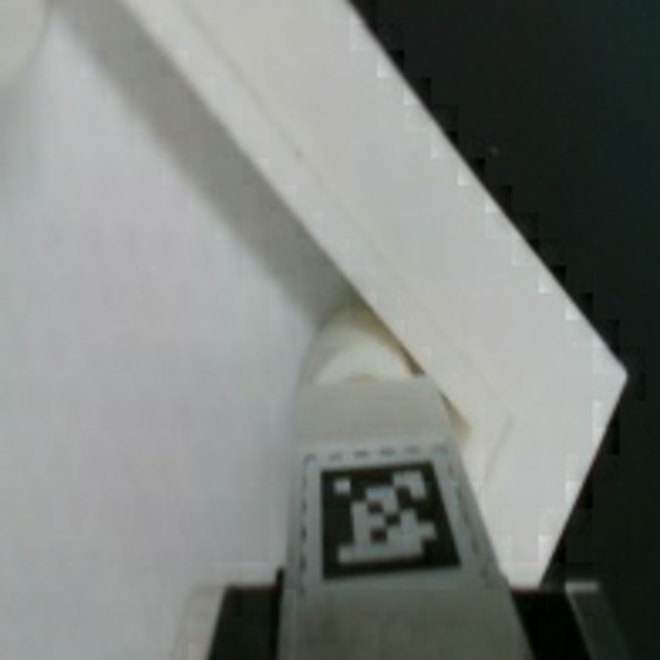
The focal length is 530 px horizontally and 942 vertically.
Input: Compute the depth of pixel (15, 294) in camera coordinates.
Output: approximately 5.9 in
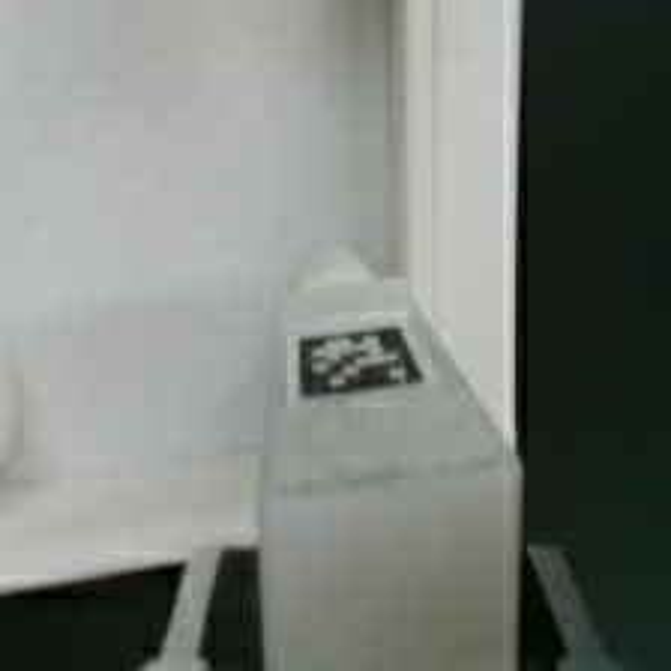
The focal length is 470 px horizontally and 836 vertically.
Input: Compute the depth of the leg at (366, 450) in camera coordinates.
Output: approximately 2.5 in
